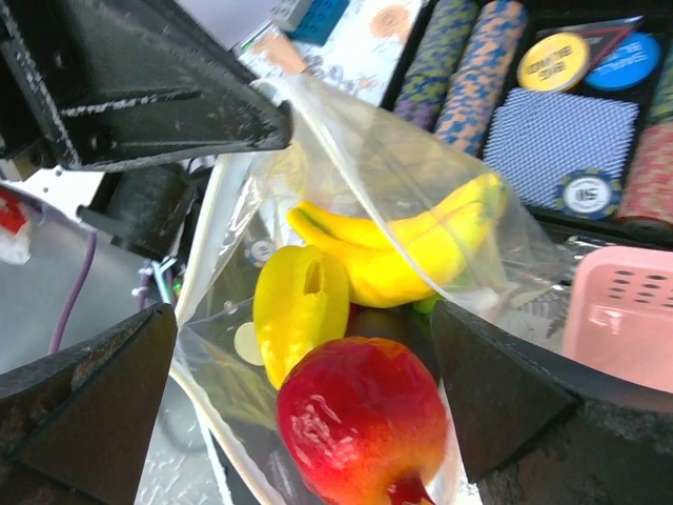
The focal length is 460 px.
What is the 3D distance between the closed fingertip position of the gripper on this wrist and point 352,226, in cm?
13.8

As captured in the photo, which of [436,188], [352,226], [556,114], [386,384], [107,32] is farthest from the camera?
[556,114]

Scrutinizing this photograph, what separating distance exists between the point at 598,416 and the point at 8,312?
74.7 cm

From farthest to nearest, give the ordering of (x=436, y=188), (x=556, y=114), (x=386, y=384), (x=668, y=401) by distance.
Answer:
(x=556, y=114)
(x=436, y=188)
(x=386, y=384)
(x=668, y=401)

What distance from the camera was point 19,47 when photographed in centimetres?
13.7

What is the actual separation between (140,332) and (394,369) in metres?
0.11

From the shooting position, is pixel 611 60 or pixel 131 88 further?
pixel 611 60

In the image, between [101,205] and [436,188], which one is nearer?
[436,188]

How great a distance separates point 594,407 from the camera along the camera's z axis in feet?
0.23

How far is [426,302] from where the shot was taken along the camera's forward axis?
28.5cm

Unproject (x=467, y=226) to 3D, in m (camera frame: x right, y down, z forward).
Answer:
(0.061, -0.012, 0.220)

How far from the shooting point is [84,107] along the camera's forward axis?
0.15 meters

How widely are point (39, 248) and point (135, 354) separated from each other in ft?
2.11

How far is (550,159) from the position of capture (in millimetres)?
349

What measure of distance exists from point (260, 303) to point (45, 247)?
515 mm

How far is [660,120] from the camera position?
0.32 meters

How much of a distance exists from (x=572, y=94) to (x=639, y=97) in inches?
1.82

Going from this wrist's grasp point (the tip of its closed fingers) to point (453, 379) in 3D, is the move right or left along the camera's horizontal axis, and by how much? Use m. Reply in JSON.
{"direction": "right", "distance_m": 0.045}

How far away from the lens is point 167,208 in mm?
371

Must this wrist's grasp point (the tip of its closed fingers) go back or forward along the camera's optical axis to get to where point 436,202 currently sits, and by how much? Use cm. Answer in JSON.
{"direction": "forward", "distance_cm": 7.2}

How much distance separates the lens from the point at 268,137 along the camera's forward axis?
16.6 cm

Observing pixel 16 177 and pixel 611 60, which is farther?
pixel 611 60

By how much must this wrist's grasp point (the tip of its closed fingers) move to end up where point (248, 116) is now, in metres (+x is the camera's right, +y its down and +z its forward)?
(-0.020, -0.069, 0.012)

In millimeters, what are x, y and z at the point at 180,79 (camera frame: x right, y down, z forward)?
(-54, -60, 154)

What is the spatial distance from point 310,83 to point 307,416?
0.410ft

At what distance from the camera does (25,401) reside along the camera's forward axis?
69mm

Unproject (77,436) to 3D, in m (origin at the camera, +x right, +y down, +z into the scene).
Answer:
(-0.050, 0.035, 0.083)
